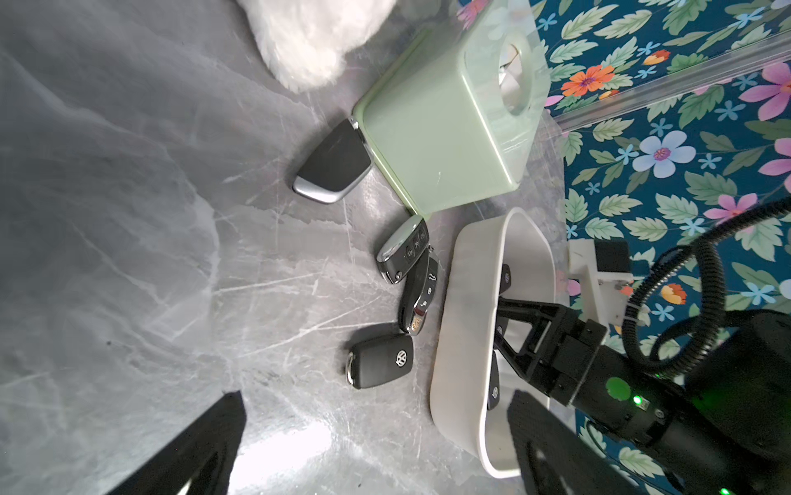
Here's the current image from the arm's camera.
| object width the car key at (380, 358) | 3.5 centimeters |
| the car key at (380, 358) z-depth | 22.1 centimeters |
